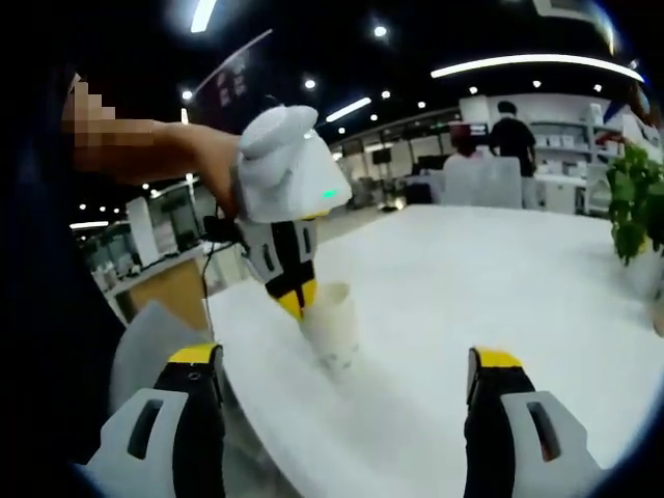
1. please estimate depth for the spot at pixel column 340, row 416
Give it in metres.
Approx. 0.208 metres.
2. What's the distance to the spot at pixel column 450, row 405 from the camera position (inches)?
Approx. 7.2 inches.
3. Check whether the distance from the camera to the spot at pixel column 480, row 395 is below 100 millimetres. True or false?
True.
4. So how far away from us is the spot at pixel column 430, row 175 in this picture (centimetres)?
Approx. 398.9 centimetres.
